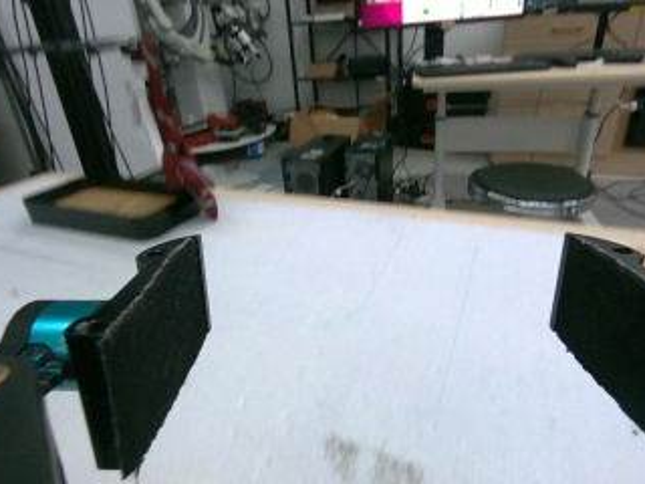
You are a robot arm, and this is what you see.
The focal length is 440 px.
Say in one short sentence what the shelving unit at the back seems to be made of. Its dark frame seems to be made of metal.
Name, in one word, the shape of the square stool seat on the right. Round
Compare the pale desk at <553, 77> with the point at <37, 325>: which one is closer to the camera? The point at <37, 325>.
distance from camera to the point at <514, 67>? A rough figure will do. Around 1.4 metres.
Taking the point at <234, 184> as the closer one, how much farther is the point at <269, 134>? A rough figure will do. Around 0.6 metres.
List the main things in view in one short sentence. A white tabletop, a shallow tray, a red cloth-like item, a round stool, a desk with a keyboard and a screen, shelves and dark boxy units are in view.
